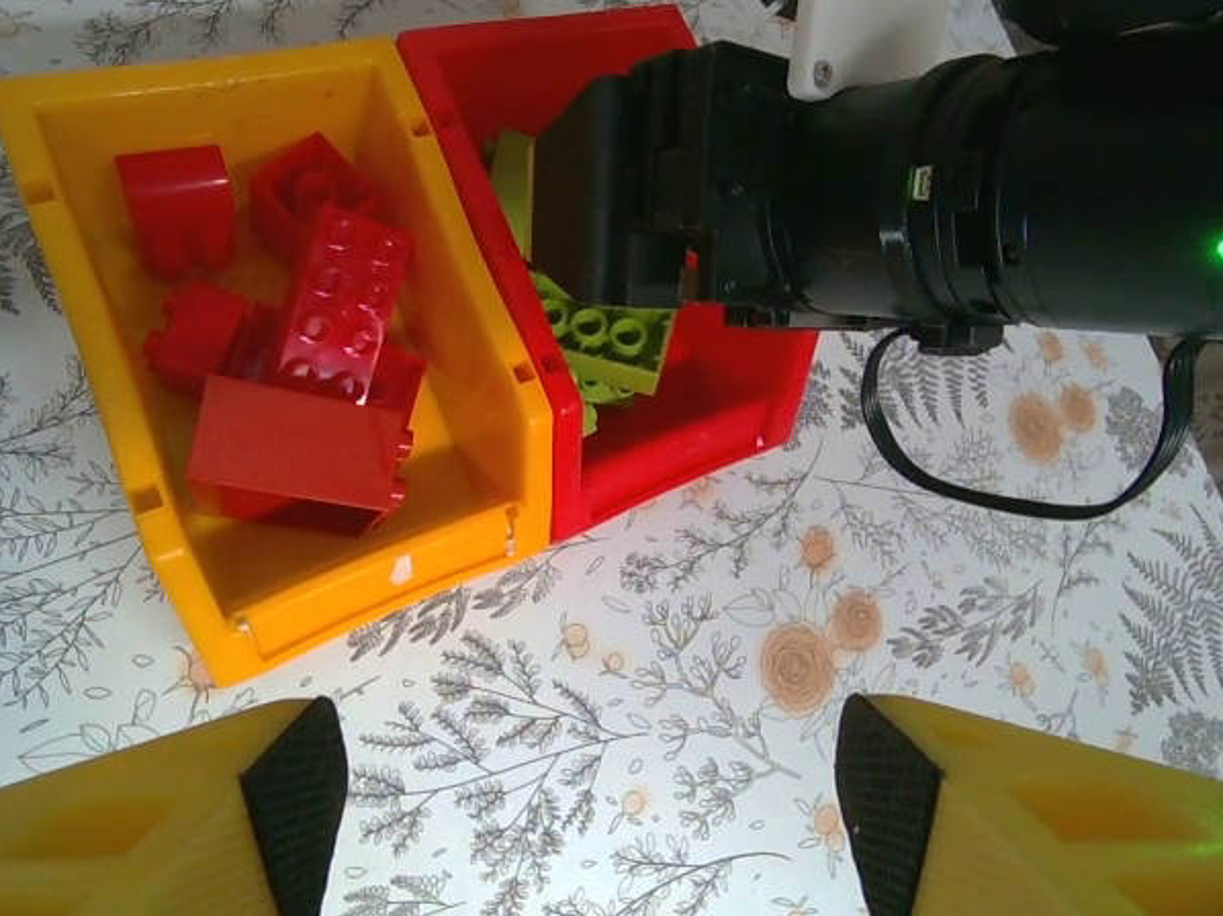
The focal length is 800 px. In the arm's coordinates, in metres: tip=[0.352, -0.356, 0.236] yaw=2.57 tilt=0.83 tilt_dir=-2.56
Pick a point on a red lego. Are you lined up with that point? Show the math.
Red lego: at (174, 187)
Where the gripper would land if lowered vertically: (351, 699)
Offset right in the picture: about -0.072 m
Offset up in the picture: about 0.160 m
Picture right, in the arm's axes = (cos(yaw), sin(yaw)) = (cos(2.57), sin(2.57)) = (-0.841, 0.541)
Picture up, in the arm's axes = (-sin(yaw), cos(yaw)) = (-0.541, -0.841)
Move = offset right * picture right + offset up * picture up = -0.072 * (-0.841, 0.541) + 0.160 * (-0.541, -0.841) = (-0.026, -0.174) m
Goal = tip + move = (0.352, -0.356) + (-0.026, -0.174) = (0.326, -0.530) m
Distance to move = sqrt((-0.026)^2 + (-0.174)^2) = 0.176 m
Lined up (within 0.02 m)? 0.176 >= 0.02, so no
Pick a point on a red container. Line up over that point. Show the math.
Red container: at (725, 405)
Where the gripper would land if lowered vertically: (351, 699)
Offset right in the picture: about 0.150 m
Offset up in the picture: about 0.120 m
Picture right, in the arm's axes = (cos(yaw), sin(yaw)) = (cos(2.57), sin(2.57)) = (-0.841, 0.541)
Picture up, in the arm's axes = (-sin(yaw), cos(yaw)) = (-0.541, -0.841)
Move = offset right * picture right + offset up * picture up = 0.150 * (-0.841, 0.541) + 0.120 * (-0.541, -0.841) = (-0.191, -0.020) m
Goal = tip + move = (0.352, -0.356) + (-0.191, -0.020) = (0.161, -0.376) m
Distance to move = sqrt((-0.191)^2 + (-0.020)^2) = 0.192 m
Lined up before the move (within 0.02 m)? 0.192 >= 0.02, so no
